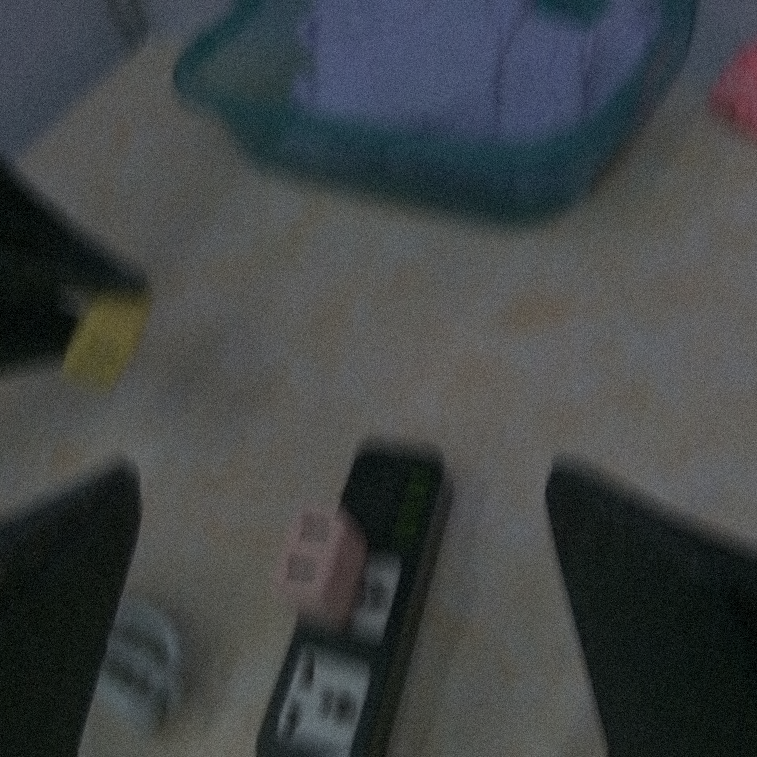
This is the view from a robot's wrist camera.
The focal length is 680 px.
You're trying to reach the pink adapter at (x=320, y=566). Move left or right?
left
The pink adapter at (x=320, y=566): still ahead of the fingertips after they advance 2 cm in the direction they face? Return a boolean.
True
